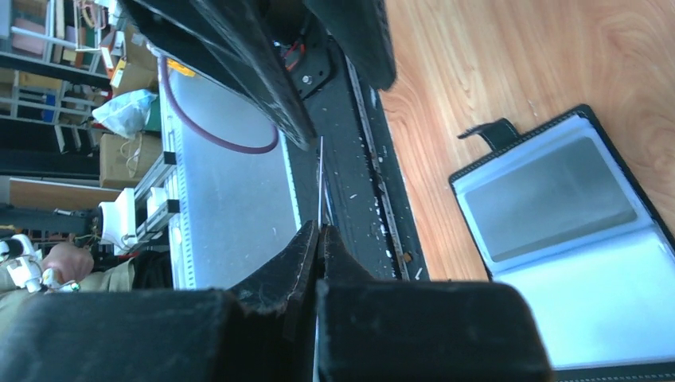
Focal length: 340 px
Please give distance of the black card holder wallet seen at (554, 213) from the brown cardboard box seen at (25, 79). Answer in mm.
about 5847 millimetres
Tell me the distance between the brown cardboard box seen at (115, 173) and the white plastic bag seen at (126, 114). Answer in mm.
about 1001 millimetres
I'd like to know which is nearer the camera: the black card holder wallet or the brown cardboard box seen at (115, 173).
the black card holder wallet
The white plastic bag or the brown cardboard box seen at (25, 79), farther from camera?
the brown cardboard box
